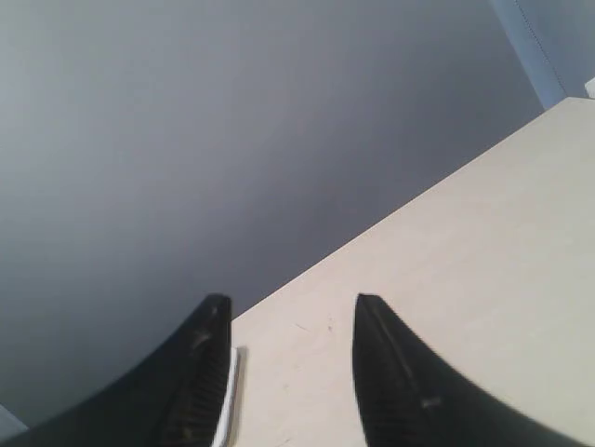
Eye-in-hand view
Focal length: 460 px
Q1. How much distance lies between the spot at pixel (306, 345) and the spot at pixel (373, 67), point to point in centimeters? Use a full sentence.
A1. A string stretched from the spot at pixel (306, 345) to the spot at pixel (373, 67) would measure 54.6 centimetres.

Q2. the spot at pixel (32, 289) or the spot at pixel (373, 67) nearer to camera
Use a full sentence.
A2. Between the spot at pixel (32, 289) and the spot at pixel (373, 67), the one more in the foreground is the spot at pixel (373, 67).

Q3. Distance of the spot at pixel (388, 37) from the lens in centimeters? Use a full sentence.
A3. The spot at pixel (388, 37) appears at a camera distance of 84.9 centimetres.

Q4. Is the distance from the camera to the spot at pixel (306, 345) greater than the distance to the spot at pixel (115, 114)? Return a boolean.
A4. false

Q5. What depth would a depth sensor at the camera report for the spot at pixel (231, 195) in centimeters? Use a full sentence.
A5. Looking through the camera, the spot at pixel (231, 195) is about 93.5 centimetres away.

